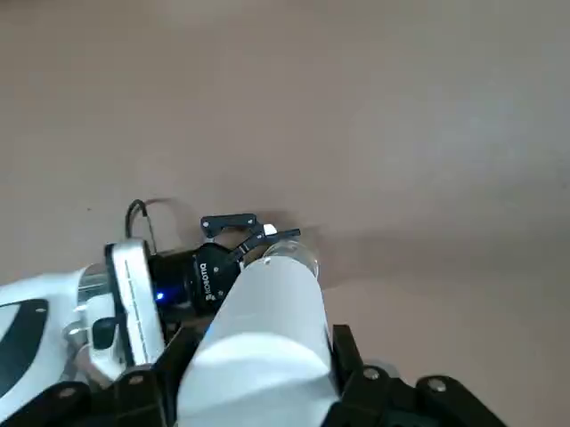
How much distance lies between the white lid located at (259,334) and point (530,259), point to point?
1) 1576 mm
2) 212 mm
3) 414 mm
4) 807 mm
=> 3
How much distance lies between point (41,396) and point (427,275), point to point?
1) 1020 mm
2) 245 mm
3) 634 mm
4) 395 mm
=> 4
How much distance lies between point (442,301) and point (58,303), point to point?
1) 403 mm
2) 615 mm
3) 264 mm
4) 938 mm
=> 1
How much distance lies between point (501,361) and point (417,47), point to point?
1) 245 mm
2) 608 mm
3) 956 mm
4) 386 mm
=> 4
Need depth of the white lid located at (259,334) from the camera.
1) 109 mm
2) 239 mm
=> 1
Which is closer: point (41,396), point (530,259)?
1) point (41,396)
2) point (530,259)
=> 1
Guess how far point (501,361) is from the lens.
1) 606 mm
2) 403 mm
=> 2
